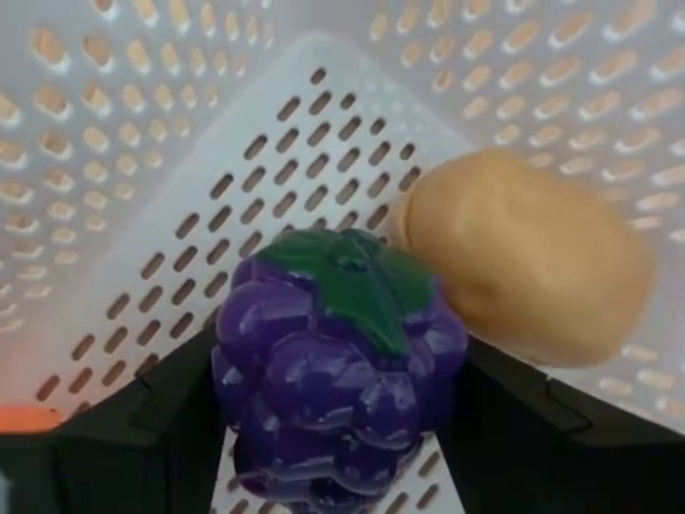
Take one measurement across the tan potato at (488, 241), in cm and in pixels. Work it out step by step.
Physical size ~ 5.7 cm
Edges: (401, 201), (641, 312)
Size in the image = sqrt((641 - 401)**2 + (312 - 201)**2) = 264 px
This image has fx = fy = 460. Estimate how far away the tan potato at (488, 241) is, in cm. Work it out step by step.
Depth = focal length * physical size / size in the image = 460 * 5.7 / 264 = 9.9 cm
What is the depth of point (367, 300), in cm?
7.3
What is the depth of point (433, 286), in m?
0.080
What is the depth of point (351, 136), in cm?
13.3
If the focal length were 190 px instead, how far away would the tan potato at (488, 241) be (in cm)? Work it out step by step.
Depth = focal length * physical size / size in the image = 190 * 5.7 / 264 = 4.1 cm
